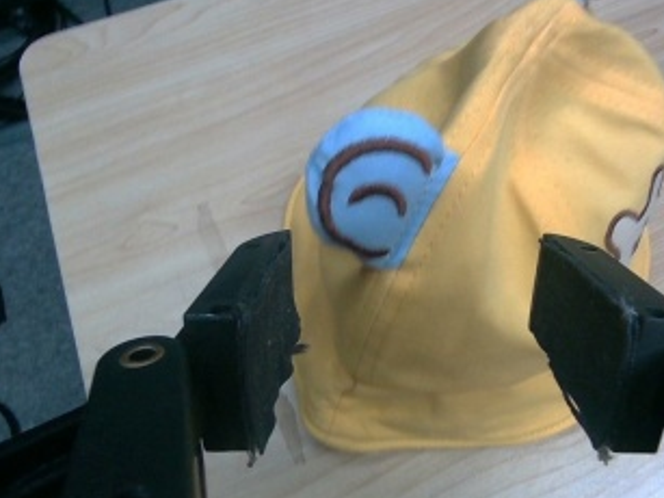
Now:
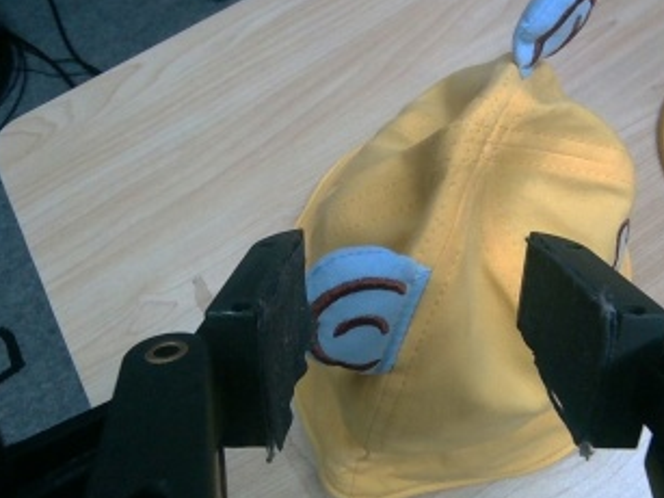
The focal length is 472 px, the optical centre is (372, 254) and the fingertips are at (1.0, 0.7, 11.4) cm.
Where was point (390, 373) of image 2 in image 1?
[398, 270]
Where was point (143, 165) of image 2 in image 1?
[169, 93]
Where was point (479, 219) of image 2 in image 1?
[511, 133]
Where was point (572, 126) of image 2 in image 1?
[618, 56]
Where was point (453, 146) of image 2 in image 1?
[497, 35]
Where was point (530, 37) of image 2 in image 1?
out of view
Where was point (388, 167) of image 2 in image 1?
[423, 77]
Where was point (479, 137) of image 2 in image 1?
[526, 34]
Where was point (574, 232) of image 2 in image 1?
[607, 166]
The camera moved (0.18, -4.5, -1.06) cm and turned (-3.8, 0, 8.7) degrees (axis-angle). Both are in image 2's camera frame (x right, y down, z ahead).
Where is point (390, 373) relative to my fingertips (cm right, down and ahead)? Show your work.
Same point in image 1: (398, 270)
Lens distortion: small
With the camera's turn undone = (398, 270) rotated by (3.8, 0, -8.7) degrees = (398, 235)
Disparity in y = 235 - 373 = -138 px
Pixels from centre = 235 - 254 = -19 px
Depth = (focal length * move down - pixels from centre * move ahead) / disparity = (472 * (-4.5) - (-19) * (-1.06)) / (-138) = (-2124 - 20.14) / (-138) = -2144.14 / (-138) = 15.5 cm
Right of the camera = (x - centre x) * depth / focal length = (390 - 372) * 15.5 / 472 = 0.6 cm
Down from the camera = (y - centre y) * depth / focal length = (373 - 254) * 15.5 / 472 = 3.9 cm
Offset = (right, down, depth) - fingertips = (0.6, 3.9, 15.5) - (1.0, 0.7, 11.4) = (-0.4, 3.2, 4.1) cm
Between the fingers? no
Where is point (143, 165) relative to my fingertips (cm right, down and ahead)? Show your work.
Same point in image 1: (169, 93)
Lens distortion: small
With the camera's turn undone = (169, 93) rotated by (3.8, 0, -8.7) degrees = (139, 91)
Disparity in y = 91 - 165 = -74 px
Pixels from centre = 91 - 254 = -163 px
Depth = (focal length * move down - pixels from centre * move ahead) / disparity = (472 * (-4.5) - (-163) * (-1.06)) / (-74) = (-2124 - 172.78) / (-74) = -2296.78 / (-74) = 31.0 cm
Right of the camera = (x - centre x) * depth / focal length = (143 - 372) * 31.0 / 472 = -15.0 cm
Down from the camera = (y - centre y) * depth / focal length = (165 - 254) * 31.0 / 472 = -5.8 cm
Offset = (right, down, depth) - fingertips = (-15.0, -5.8, 31.0) - (1.0, 0.7, 11.4) = (-16.0, -6.5, 19.6) cm
Between the fingers? no
